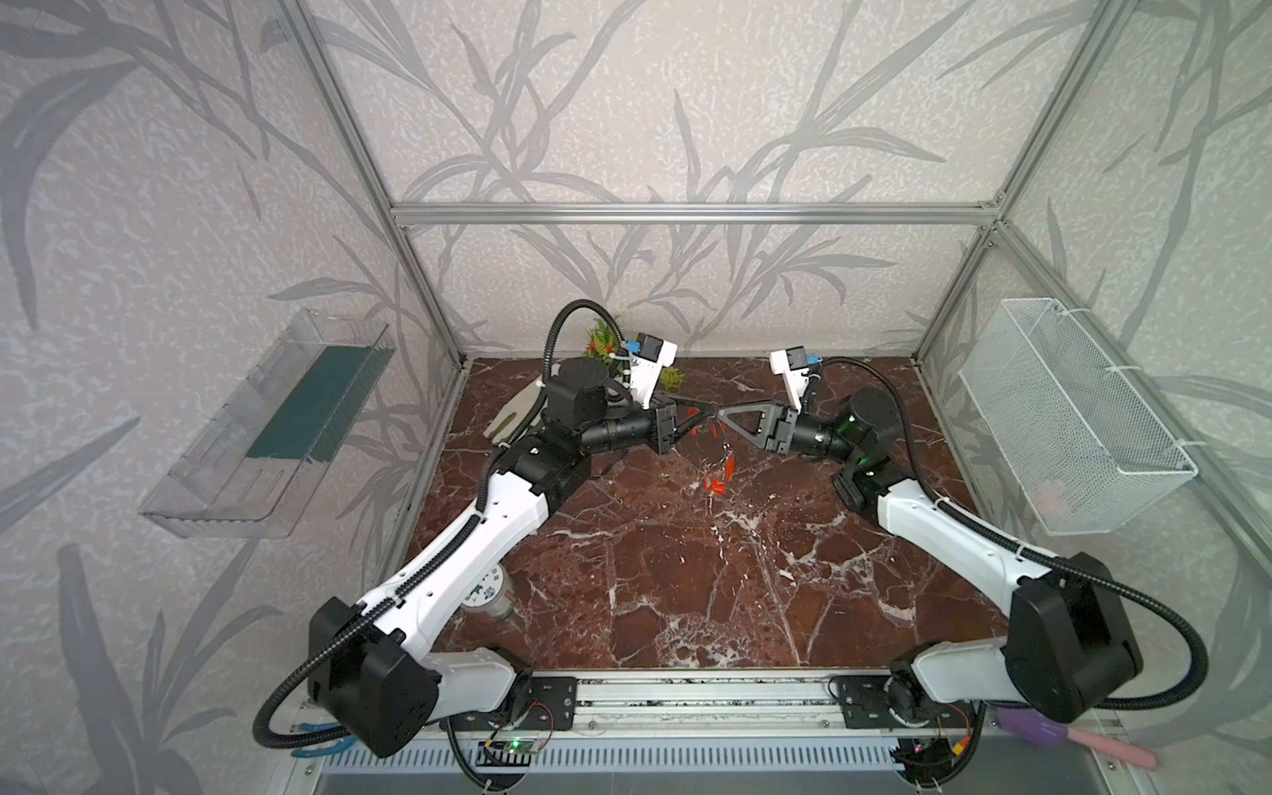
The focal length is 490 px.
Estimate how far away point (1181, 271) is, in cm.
65.5
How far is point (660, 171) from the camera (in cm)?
93.0
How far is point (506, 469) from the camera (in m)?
0.529
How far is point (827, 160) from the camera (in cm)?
91.7
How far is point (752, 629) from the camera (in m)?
0.828
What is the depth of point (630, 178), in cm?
94.4
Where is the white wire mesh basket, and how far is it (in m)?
(1088, 450), 0.641 m
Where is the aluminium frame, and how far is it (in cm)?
(994, 217), 96.7 cm
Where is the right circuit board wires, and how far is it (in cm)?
(957, 734), 72.3 cm
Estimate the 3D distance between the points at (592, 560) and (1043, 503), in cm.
74.3
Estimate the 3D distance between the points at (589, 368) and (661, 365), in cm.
10.1
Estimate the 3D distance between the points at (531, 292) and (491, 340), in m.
0.197
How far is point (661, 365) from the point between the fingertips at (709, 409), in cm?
10.5
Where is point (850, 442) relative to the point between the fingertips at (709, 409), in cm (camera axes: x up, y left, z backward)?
-4.3, -17.9, 4.7
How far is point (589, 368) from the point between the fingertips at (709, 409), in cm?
19.5
